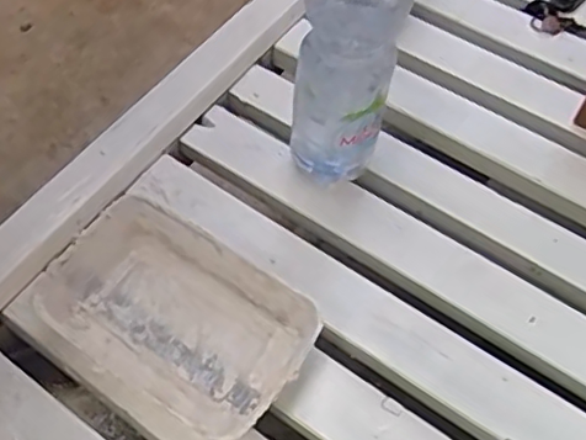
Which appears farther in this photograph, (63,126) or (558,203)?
(63,126)

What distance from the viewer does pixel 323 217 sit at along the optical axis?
56.2 cm

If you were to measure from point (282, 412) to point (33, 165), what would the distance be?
0.723 meters

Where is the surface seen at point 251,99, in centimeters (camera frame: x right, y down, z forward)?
(-3.7, -10.5, 62.4)

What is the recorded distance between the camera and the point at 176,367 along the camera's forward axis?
0.482m

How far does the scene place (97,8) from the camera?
1.236 m

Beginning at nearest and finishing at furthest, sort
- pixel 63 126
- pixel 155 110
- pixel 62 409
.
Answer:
pixel 62 409 → pixel 155 110 → pixel 63 126

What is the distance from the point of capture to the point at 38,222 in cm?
52.4

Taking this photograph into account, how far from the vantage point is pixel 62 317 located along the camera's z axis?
1.616 ft

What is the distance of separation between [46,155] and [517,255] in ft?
2.472

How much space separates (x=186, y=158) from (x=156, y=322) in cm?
15.9

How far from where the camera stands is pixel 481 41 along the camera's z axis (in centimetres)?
69.0

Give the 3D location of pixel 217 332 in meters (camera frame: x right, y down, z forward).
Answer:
(-0.053, 0.077, 0.496)

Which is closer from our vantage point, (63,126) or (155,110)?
(155,110)

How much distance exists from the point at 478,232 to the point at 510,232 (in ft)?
0.078

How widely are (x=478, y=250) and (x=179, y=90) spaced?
26.6cm

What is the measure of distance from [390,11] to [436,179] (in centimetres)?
16.1

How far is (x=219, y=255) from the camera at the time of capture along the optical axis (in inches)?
19.74

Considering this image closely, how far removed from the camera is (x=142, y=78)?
116.2 cm

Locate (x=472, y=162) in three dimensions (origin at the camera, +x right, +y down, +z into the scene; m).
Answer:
(0.148, -0.049, 0.613)

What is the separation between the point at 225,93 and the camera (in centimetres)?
62.9

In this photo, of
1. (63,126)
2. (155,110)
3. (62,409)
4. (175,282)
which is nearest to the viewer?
(62,409)

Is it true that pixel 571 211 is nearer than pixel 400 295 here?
No
